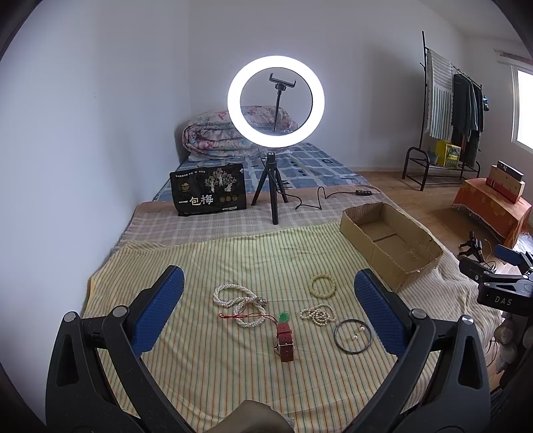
The cardboard box located at x=396, y=247 sits 18.0in from the camera.
The black bag is roughly 5.7in across.
Comparing the black bag with the striped sheet located at x=210, y=364, the object at greater depth is the black bag.
The depth of the red watch is 9.3in.
